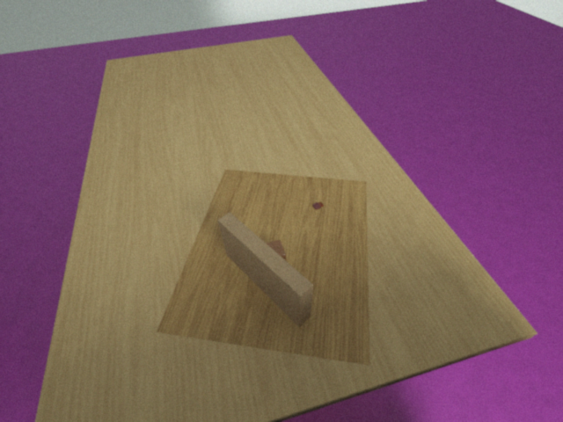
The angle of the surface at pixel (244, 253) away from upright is 0°.
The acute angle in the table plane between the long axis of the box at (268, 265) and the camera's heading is 41°.
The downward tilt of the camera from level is 48°.
